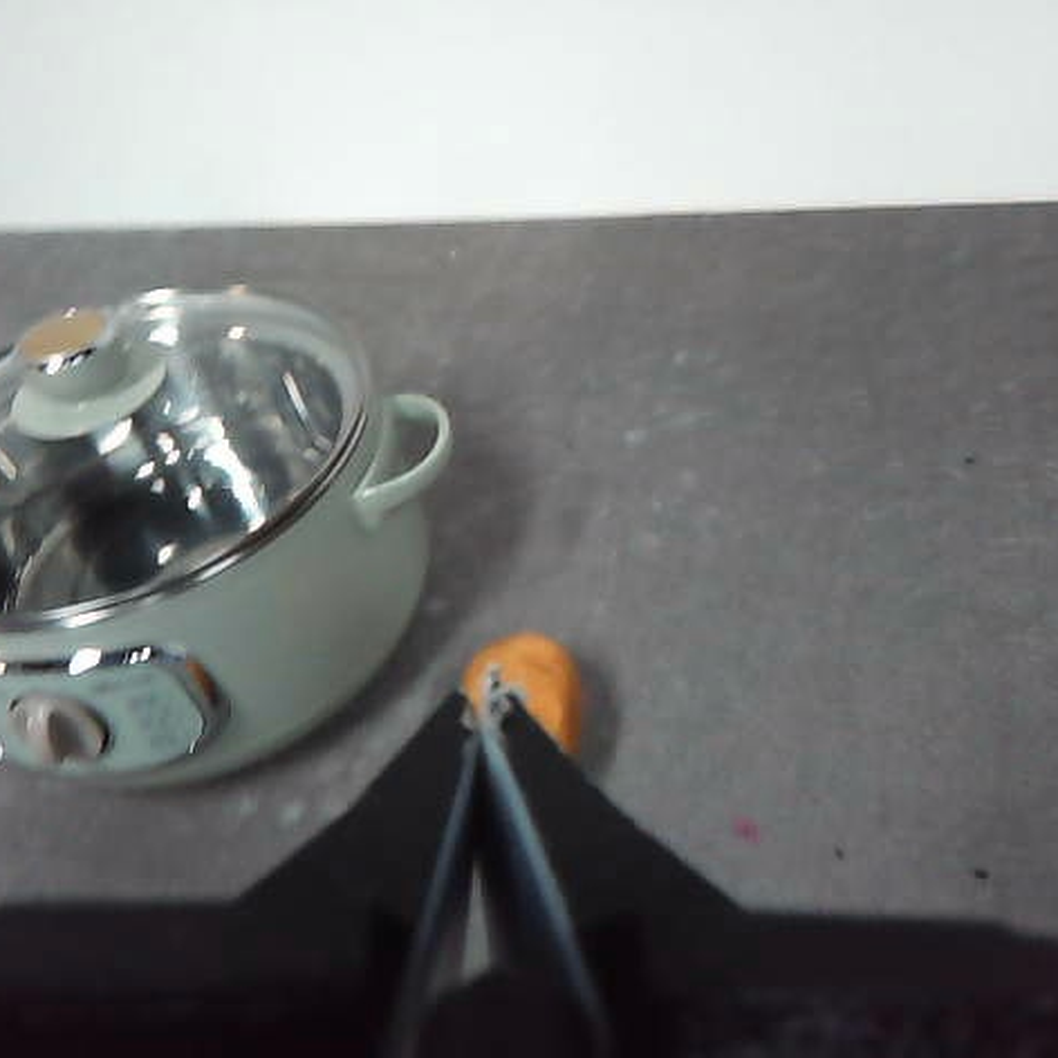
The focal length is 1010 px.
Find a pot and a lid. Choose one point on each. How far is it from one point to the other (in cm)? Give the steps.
Pot: at (146, 541), depth ≈ 56.9 cm
Lid: at (110, 462), depth ≈ 55.4 cm
Offset across the image ≈ 4.6 cm
Depth offset = 56.9 − 55.4 = 1.5 cm
Total distance = √(offset across the image² + depth offset²) = √(4.6² + 1.5²) = 4.8 cm
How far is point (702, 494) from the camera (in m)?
0.572
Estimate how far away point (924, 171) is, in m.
0.721
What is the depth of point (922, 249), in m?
0.702
